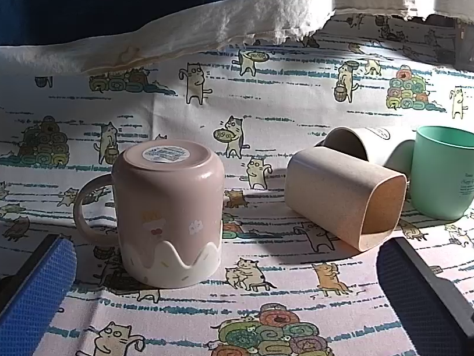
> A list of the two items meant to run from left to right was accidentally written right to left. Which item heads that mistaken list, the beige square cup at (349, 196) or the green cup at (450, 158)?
the green cup
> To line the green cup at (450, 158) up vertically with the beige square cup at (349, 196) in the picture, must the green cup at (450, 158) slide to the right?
no
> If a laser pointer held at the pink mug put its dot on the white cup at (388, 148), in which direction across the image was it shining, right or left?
right
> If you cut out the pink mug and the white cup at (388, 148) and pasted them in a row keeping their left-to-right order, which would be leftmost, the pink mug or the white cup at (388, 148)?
the pink mug
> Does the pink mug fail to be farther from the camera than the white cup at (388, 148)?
yes
